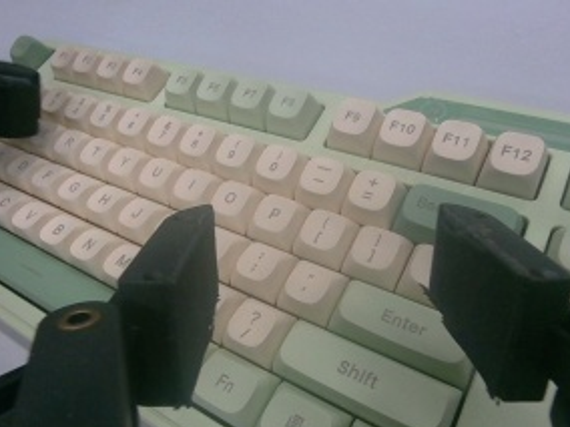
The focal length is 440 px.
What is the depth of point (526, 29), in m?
0.226
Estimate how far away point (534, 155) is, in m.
0.133
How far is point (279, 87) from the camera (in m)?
0.180
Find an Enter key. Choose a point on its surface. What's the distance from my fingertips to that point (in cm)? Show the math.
Where the fingertips would meet: at (328, 265), depth: about 11.2 cm
Enter key: at (402, 323), depth: about 12.3 cm
Forward = object depth - fingertip depth = 12.3 - 11.2 = 1.1 cm
Right of the fingertips: about 2.2 cm
Down from the fingertips: about 1.7 cm
Total distance = sqrt(forward^2 + right^2 + down^2) = sqrt(1.1^2 + 2.2^2 + 1.7^2) = 3.0 cm
